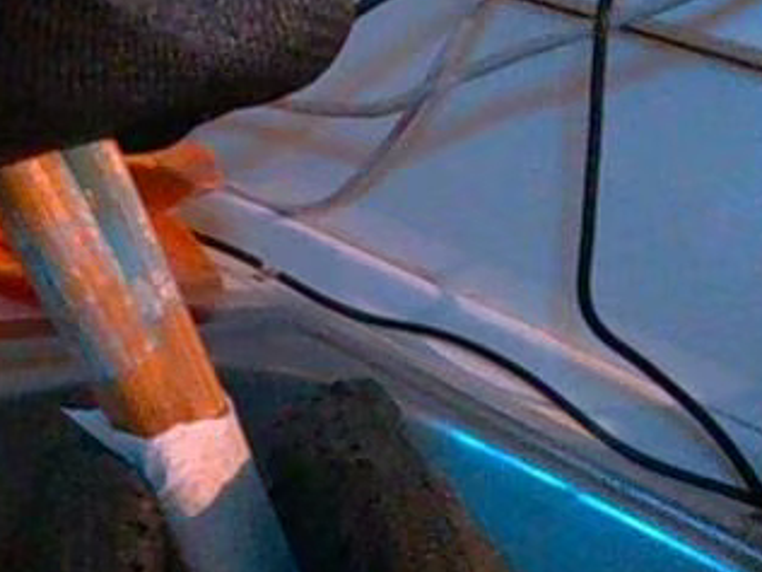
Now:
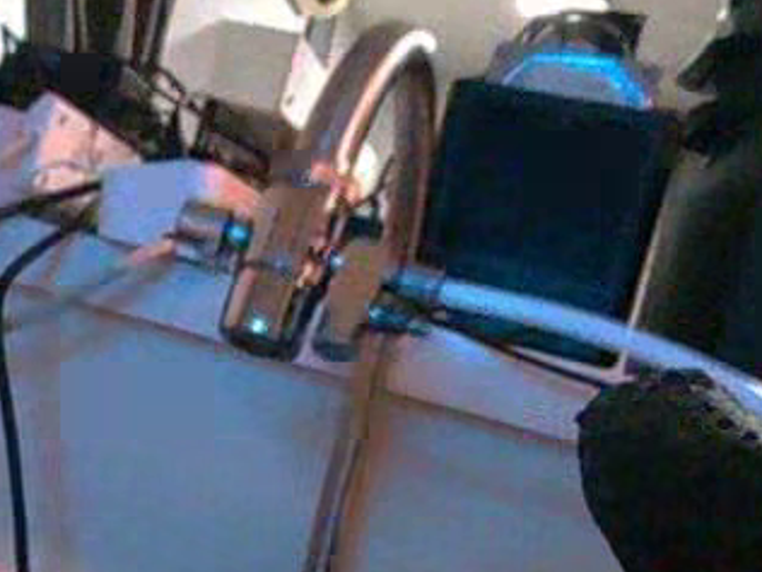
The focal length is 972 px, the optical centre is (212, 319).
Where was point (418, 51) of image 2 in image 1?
out of view
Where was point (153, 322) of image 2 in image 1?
[735, 52]
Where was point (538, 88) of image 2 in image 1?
out of view
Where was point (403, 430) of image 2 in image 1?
out of view
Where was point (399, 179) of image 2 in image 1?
out of view
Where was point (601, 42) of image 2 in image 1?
out of view
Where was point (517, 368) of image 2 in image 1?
out of view
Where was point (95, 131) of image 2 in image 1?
out of view
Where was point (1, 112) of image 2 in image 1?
out of view
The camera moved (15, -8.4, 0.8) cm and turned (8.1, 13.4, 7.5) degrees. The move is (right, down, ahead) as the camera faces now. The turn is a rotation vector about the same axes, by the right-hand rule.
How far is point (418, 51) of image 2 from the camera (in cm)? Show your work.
In image 1: out of view, so can't triangulate
Depth ≈ 30.8 cm
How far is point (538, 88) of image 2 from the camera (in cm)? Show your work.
In image 1: out of view, so can't triangulate
Depth ≈ 56.3 cm
